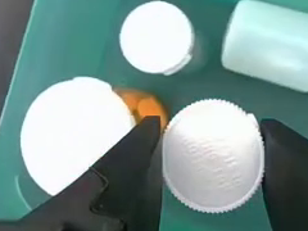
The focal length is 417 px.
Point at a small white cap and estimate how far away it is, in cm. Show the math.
Location: (154, 37)
Endpoints: (119, 32), (193, 42)
Apparent size = √((193 - 119)² + (42 - 32)²) = 75 px
Physical size ≈ 2.7 cm
Distance from the camera = focal length · physical size / apparent size = 417 · 2.7 / 75 = 15.0 cm
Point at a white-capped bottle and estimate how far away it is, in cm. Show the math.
Location: (211, 154)
Endpoints: (213, 99), (213, 212)
Apparent size = 212 - 99 = 113 px
Physical size ≈ 2.6 cm
Distance from the camera = focal length · physical size / apparent size = 417 · 2.6 / 113 = 9.6 cm
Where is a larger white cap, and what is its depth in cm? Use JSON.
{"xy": [68, 130], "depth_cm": 14.6}
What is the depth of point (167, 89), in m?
0.21
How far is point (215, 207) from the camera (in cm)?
9.2
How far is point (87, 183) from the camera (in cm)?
7.0
